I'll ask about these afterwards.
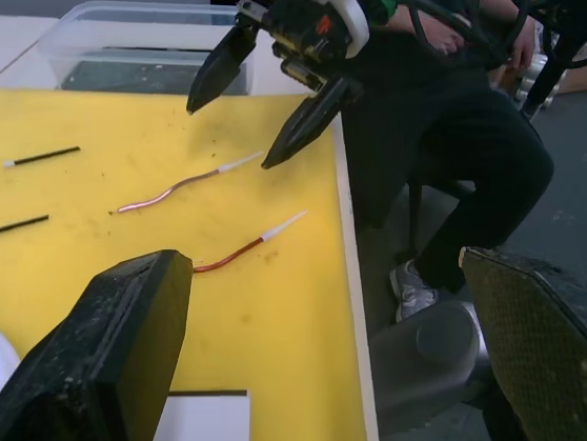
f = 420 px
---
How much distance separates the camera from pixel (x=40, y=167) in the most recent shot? 31.7 cm
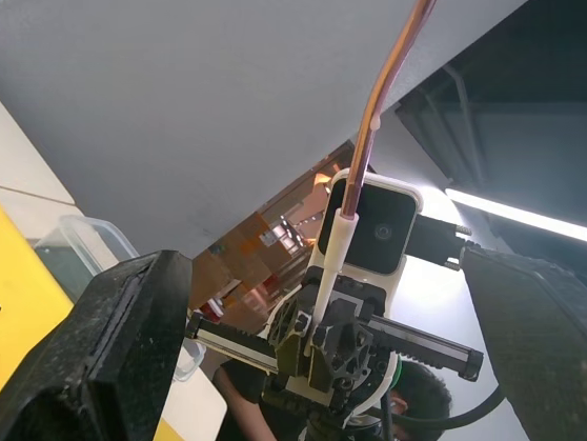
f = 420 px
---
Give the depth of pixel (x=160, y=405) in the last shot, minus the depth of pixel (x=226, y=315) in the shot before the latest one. -15.4 cm
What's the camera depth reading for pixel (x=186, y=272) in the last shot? 9.9 cm
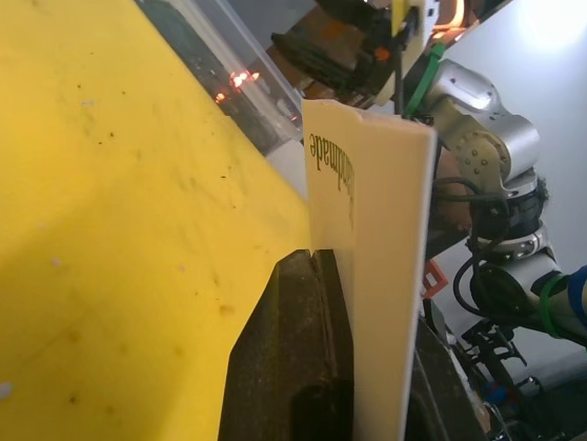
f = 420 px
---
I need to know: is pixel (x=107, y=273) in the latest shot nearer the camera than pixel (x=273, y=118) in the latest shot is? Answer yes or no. yes
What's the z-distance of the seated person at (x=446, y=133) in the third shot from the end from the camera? 89.5 cm
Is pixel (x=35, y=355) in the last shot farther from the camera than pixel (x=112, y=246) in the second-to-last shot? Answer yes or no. no
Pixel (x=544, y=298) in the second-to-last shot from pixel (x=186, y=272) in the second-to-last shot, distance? 7.5 cm
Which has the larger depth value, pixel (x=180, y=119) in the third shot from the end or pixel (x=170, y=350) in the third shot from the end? pixel (x=180, y=119) in the third shot from the end
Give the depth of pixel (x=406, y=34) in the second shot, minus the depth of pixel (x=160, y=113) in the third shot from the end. -29.4 cm
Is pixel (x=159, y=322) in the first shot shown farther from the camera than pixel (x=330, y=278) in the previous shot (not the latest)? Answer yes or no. no
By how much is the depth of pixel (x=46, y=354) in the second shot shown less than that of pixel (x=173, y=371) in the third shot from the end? 2.3 cm
